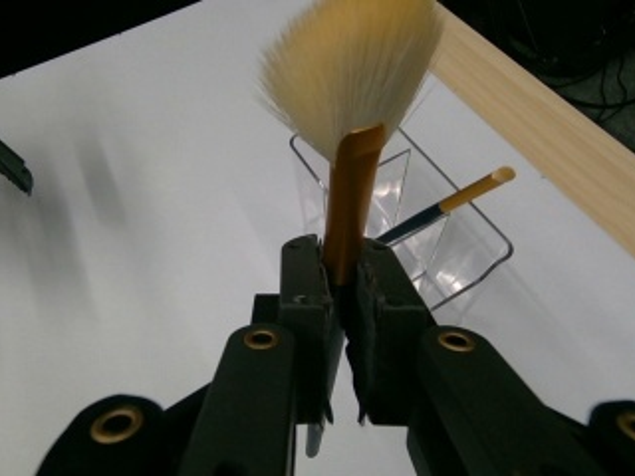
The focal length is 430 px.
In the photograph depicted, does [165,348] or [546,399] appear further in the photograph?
[165,348]

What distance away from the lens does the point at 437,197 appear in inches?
10.11

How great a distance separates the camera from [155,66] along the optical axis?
0.456m

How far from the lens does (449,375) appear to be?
0.063 meters

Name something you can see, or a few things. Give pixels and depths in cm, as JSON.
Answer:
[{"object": "fan brush", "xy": [350, 68], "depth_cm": 7.4}]

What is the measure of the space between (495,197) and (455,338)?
0.309m

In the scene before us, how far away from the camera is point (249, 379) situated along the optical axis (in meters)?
0.061

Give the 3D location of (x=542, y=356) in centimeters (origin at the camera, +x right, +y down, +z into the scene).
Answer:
(14.6, 7.7, 28.9)

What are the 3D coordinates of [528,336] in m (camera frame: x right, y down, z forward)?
(0.140, 0.065, 0.296)

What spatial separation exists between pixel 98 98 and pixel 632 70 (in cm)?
158.0

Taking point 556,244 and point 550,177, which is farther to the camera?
point 550,177

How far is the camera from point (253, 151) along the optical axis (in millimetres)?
389

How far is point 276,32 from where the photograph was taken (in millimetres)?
469

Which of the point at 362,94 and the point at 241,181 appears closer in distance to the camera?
the point at 362,94

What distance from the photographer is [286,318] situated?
77mm

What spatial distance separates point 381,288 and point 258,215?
28.0cm

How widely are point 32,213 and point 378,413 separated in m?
0.396

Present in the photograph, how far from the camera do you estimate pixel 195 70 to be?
1.472 feet
